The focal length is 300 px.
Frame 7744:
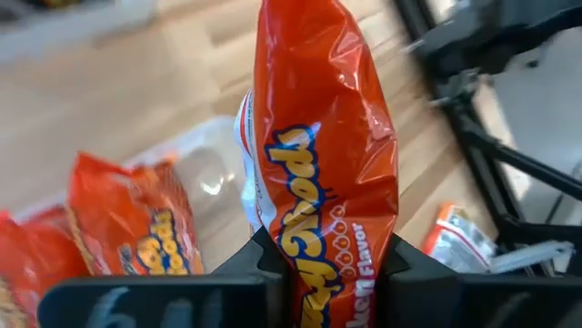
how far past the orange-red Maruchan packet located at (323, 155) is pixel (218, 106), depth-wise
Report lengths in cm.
27.2 centimetres
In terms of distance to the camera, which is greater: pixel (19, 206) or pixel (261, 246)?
pixel (19, 206)
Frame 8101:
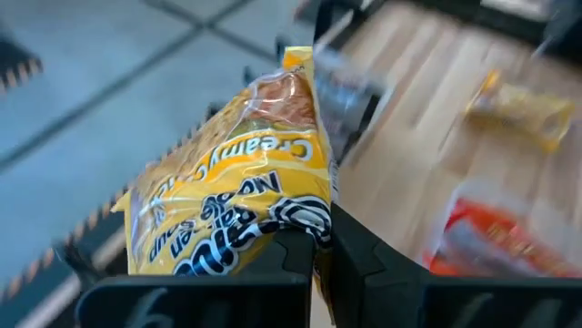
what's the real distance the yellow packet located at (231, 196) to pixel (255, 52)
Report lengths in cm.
195.7 centimetres
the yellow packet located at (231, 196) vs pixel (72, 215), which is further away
pixel (72, 215)
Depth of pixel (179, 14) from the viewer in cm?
208.4 centimetres
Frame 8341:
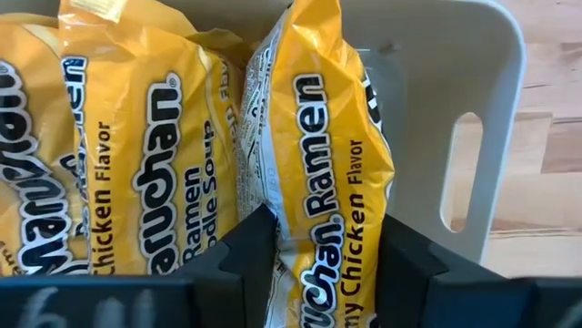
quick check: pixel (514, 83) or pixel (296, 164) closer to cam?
pixel (296, 164)
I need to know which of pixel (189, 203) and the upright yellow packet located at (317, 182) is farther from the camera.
pixel (189, 203)
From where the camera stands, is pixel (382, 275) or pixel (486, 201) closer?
pixel (382, 275)
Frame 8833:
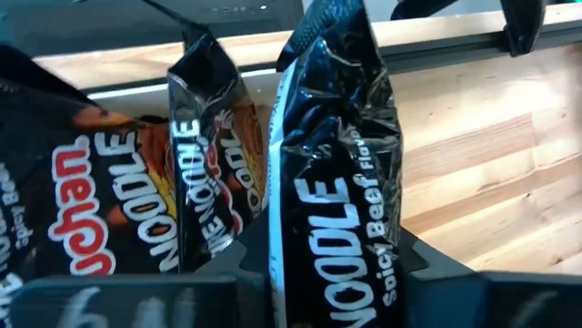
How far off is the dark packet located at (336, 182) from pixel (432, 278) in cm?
2.5 centimetres
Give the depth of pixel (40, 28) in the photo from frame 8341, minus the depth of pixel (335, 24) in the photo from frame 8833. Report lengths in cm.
2.4 centimetres
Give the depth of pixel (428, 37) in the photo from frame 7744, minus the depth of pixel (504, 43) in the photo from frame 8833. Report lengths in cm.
23.6 centimetres
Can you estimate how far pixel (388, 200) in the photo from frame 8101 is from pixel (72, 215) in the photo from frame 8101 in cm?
139.2 centimetres
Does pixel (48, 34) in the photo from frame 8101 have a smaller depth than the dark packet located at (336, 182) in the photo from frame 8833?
no
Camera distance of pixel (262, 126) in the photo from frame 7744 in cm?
7.0 centimetres
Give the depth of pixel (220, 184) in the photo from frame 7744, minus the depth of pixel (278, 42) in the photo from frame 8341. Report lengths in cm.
25.7 centimetres
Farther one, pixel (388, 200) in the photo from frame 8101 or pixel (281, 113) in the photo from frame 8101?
pixel (388, 200) in the photo from frame 8101
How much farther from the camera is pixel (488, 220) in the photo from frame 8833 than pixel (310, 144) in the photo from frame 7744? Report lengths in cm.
22.2 centimetres
